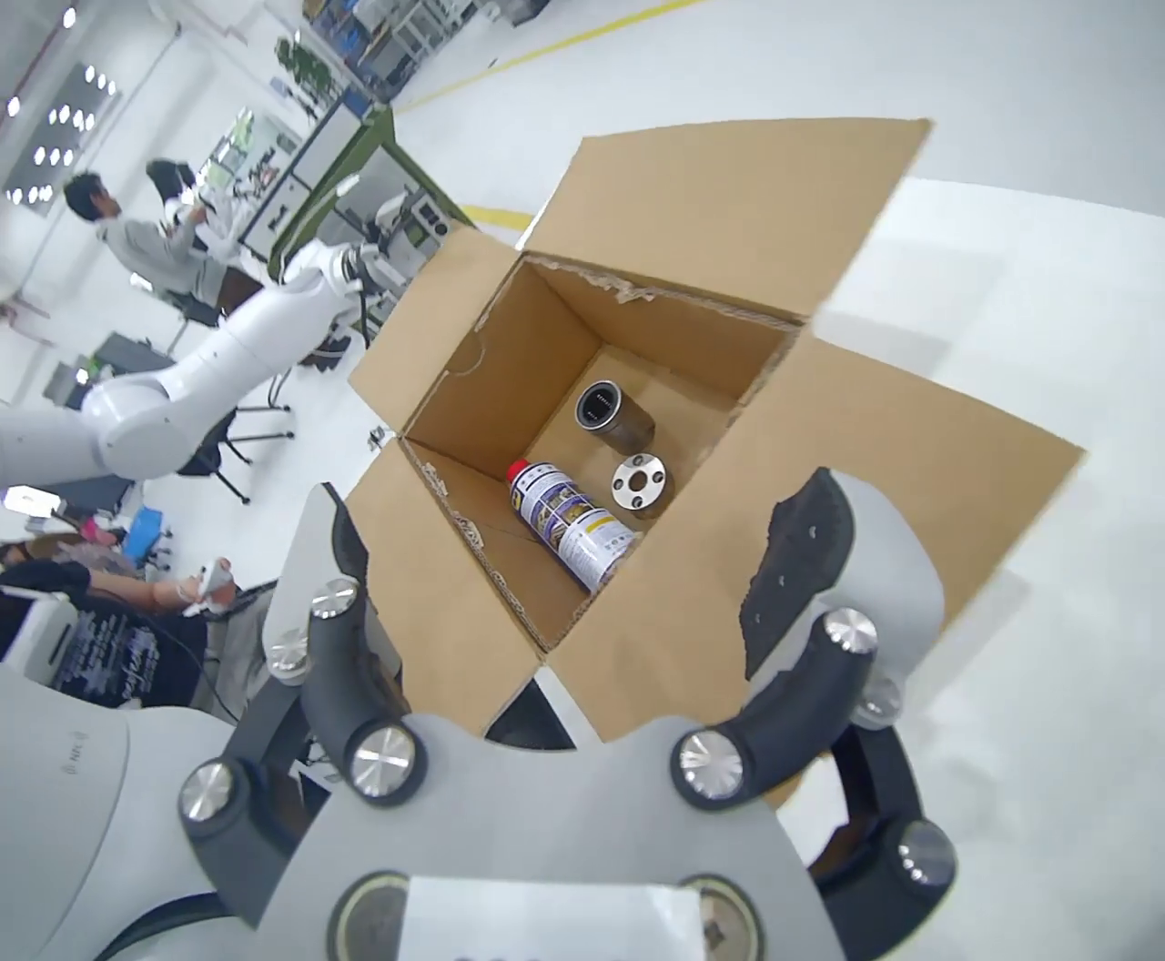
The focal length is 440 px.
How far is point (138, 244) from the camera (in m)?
1.83
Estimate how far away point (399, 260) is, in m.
0.52
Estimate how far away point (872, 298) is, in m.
0.36
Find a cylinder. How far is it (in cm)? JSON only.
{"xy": [615, 419], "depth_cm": 39.9}
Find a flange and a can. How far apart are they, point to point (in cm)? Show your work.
Flange: at (639, 484), depth: about 42.4 cm
Can: at (570, 522), depth: about 39.4 cm
Offset across the image: about 7.5 cm
Depth offset = 42.4 - 39.4 = 3.0 cm
Distance = sqrt(offset across the image^2 + depth offset^2) = sqrt(7.5^2 + 3.0^2) = 8.1 cm
